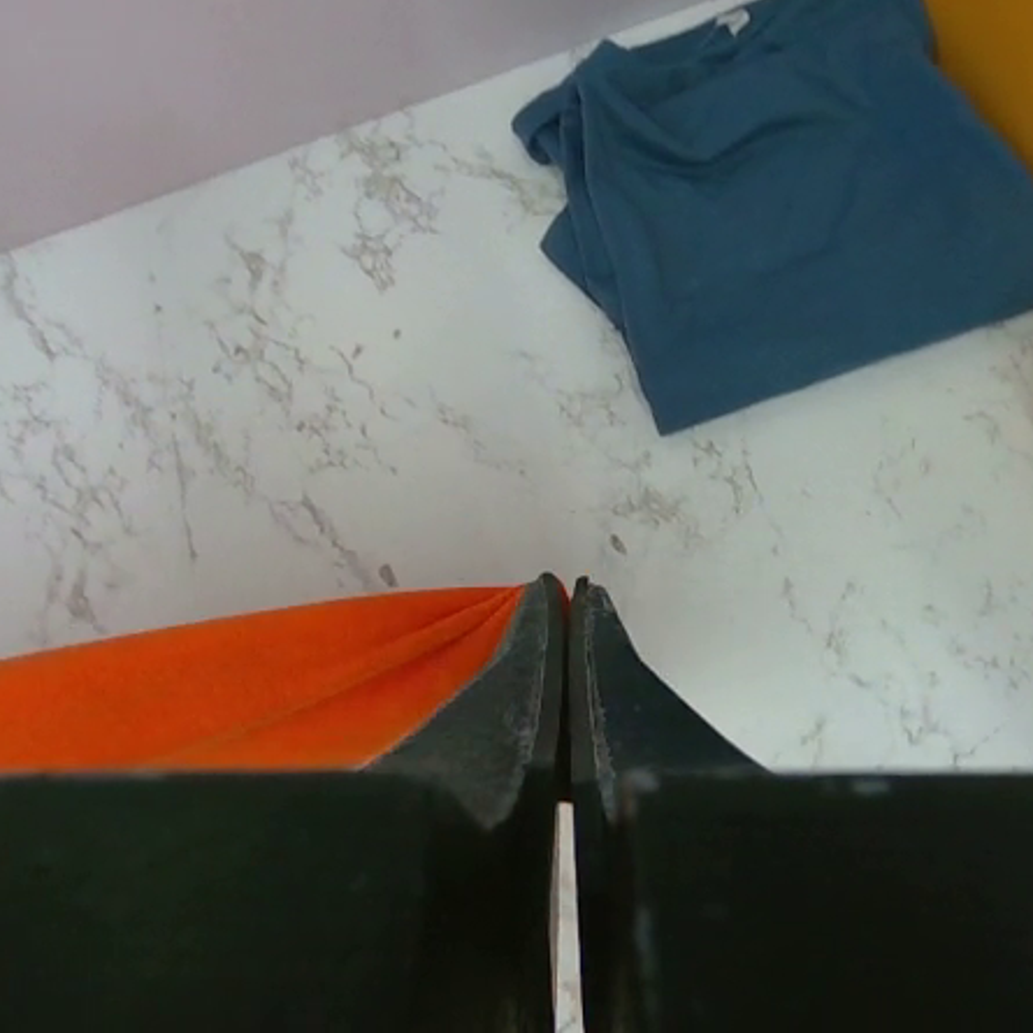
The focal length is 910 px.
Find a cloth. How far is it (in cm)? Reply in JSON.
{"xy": [799, 210], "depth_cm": 52.2}
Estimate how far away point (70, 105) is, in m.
0.544
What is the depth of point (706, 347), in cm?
49.2
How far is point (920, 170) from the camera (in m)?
0.513
